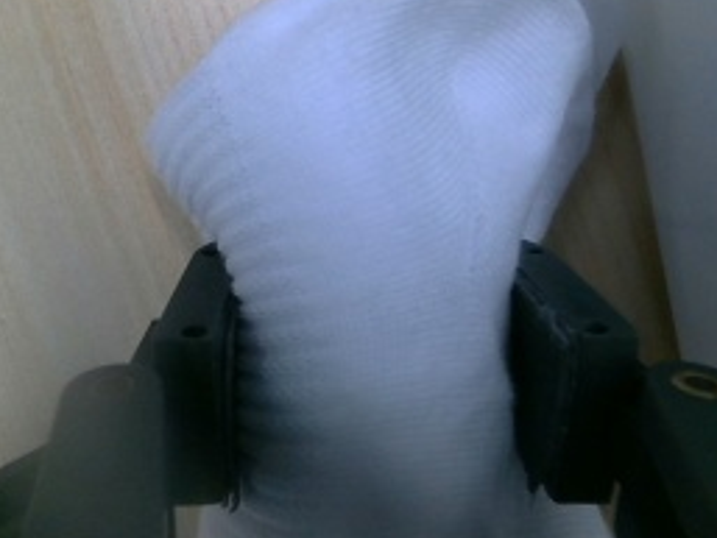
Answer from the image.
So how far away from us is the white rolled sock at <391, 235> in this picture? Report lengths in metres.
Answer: 0.081 metres
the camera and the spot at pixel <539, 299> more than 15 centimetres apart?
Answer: No
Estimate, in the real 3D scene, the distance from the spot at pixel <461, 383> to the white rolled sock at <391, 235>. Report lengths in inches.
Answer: 0.9 inches
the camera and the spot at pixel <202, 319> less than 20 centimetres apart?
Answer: Yes
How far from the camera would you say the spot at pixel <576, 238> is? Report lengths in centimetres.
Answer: 12.2 centimetres
